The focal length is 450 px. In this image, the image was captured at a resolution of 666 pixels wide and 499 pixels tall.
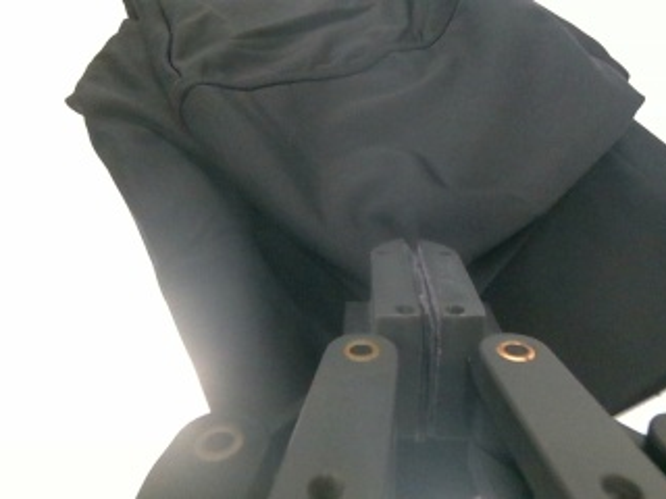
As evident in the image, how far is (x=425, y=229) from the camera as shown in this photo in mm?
140

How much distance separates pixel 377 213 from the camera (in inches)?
5.48

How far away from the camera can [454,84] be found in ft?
0.544

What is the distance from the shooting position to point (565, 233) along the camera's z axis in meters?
0.153

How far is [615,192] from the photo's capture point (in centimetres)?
15.6

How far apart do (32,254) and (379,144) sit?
14.6 centimetres

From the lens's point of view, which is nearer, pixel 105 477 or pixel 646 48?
pixel 105 477

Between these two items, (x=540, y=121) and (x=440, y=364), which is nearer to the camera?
(x=440, y=364)

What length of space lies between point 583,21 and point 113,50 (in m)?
0.231

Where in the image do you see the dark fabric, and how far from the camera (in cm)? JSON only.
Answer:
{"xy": [367, 136], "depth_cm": 16.5}

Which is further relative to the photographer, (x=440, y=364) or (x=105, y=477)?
(x=105, y=477)

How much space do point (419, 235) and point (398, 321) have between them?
0.066m

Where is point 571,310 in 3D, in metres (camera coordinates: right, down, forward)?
(0.073, 0.019, 0.133)

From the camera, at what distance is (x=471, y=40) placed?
17.0 centimetres

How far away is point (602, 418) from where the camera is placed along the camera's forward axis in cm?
5.3

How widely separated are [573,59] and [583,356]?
0.344 ft

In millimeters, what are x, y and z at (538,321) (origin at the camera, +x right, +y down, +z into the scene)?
(62, 22, 132)

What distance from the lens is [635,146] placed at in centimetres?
16.1
